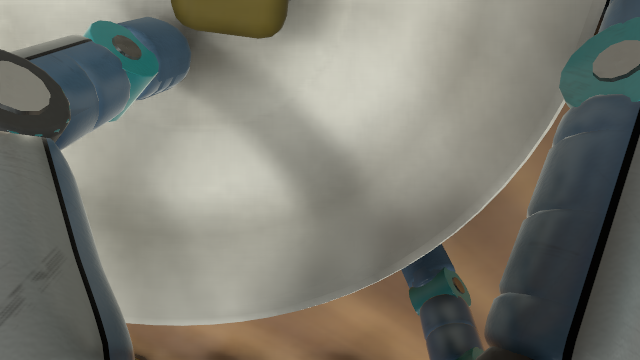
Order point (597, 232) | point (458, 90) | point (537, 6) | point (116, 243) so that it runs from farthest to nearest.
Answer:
point (116, 243)
point (458, 90)
point (537, 6)
point (597, 232)

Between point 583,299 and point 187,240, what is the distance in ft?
0.331

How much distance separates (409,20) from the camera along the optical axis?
0.101 meters

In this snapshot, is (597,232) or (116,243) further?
(116,243)

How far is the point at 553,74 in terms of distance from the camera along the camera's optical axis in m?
0.077

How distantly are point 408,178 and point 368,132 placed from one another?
0.017m

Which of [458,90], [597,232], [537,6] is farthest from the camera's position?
[458,90]

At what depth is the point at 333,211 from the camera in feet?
0.387

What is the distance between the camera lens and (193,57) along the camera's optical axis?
11.1 cm

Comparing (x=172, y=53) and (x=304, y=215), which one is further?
(x=304, y=215)

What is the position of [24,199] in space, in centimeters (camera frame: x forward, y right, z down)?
(5.0, -3.3, 0.2)

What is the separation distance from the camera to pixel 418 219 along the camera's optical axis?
102 mm

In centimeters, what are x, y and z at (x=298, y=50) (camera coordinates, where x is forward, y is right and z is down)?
(11.1, -0.5, -3.2)

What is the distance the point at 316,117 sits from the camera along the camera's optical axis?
0.390 ft

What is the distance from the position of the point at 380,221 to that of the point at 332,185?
1.8 centimetres

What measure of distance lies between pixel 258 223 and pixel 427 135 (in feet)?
0.169

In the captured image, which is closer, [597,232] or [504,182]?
[597,232]

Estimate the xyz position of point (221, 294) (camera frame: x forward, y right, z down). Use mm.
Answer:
(116, -25, 29)

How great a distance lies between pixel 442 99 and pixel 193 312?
79mm

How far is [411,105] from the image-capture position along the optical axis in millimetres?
108

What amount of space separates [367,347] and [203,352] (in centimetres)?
7.4

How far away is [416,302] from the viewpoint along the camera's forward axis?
0.453 feet

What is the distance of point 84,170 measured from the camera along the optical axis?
0.121 m
